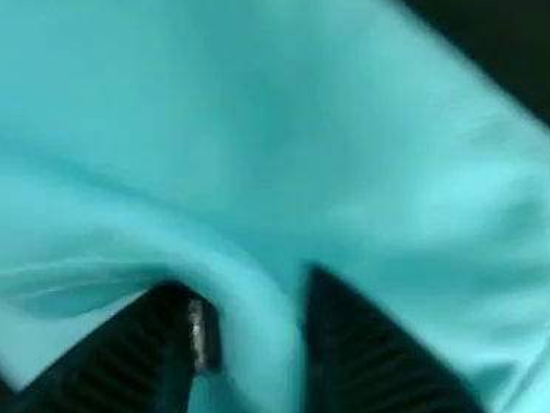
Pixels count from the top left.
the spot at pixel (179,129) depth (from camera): 14.4 cm
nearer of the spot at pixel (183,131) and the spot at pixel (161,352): the spot at pixel (161,352)
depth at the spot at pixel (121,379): 9.9 cm
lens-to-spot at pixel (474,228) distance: 13.6 cm
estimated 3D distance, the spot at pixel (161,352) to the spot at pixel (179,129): 5.4 cm
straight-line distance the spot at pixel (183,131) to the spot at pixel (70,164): 2.5 cm
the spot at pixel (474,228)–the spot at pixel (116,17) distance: 8.7 cm
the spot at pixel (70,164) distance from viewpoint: 14.3 cm
